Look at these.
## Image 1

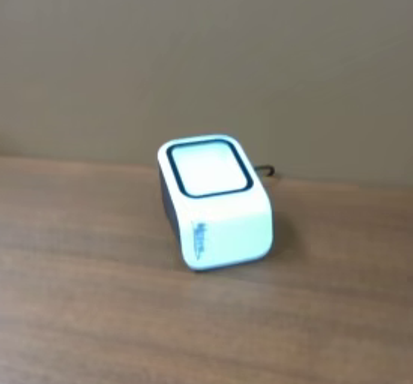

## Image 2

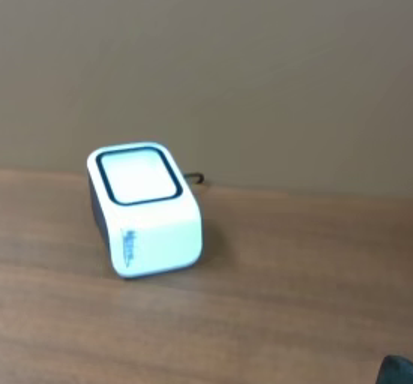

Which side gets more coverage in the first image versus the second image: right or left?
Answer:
Left
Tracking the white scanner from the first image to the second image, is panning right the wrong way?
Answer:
Yes
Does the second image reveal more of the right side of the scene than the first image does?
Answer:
Yes
